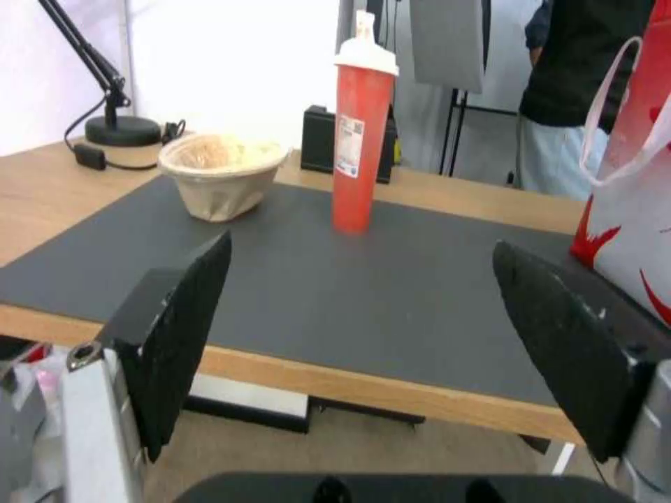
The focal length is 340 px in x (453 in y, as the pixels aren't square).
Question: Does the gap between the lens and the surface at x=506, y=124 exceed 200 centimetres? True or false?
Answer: true

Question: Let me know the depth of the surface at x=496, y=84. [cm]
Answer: 300.1 centimetres

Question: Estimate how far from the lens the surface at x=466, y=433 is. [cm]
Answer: 130.6 centimetres

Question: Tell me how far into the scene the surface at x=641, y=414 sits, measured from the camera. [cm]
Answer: 7.7 centimetres

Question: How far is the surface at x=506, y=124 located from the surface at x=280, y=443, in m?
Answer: 3.005 metres

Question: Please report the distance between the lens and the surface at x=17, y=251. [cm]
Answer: 34.4 centimetres

